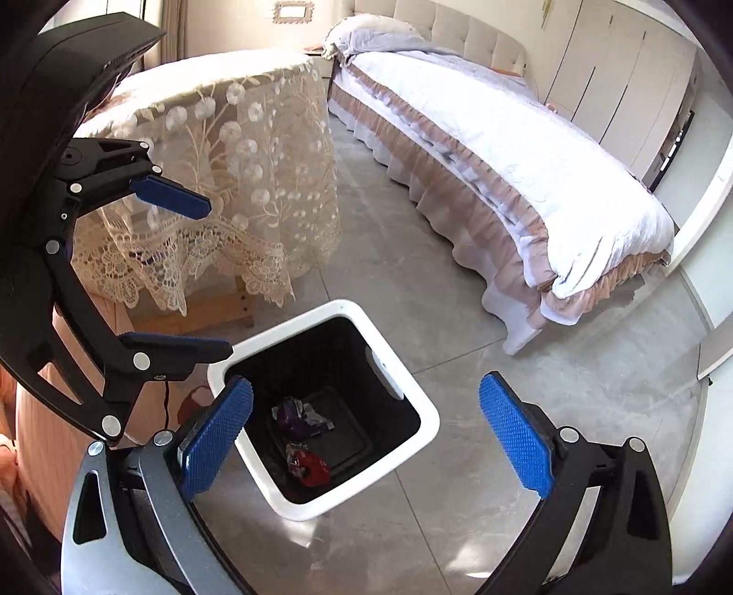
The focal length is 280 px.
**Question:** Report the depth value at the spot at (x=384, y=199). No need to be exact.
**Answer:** about 1.01 m

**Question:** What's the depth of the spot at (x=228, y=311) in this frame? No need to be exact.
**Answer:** about 0.57 m

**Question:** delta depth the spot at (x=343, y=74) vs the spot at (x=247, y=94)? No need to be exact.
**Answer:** about 1.03 m

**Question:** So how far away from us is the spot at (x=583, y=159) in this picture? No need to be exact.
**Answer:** about 0.45 m

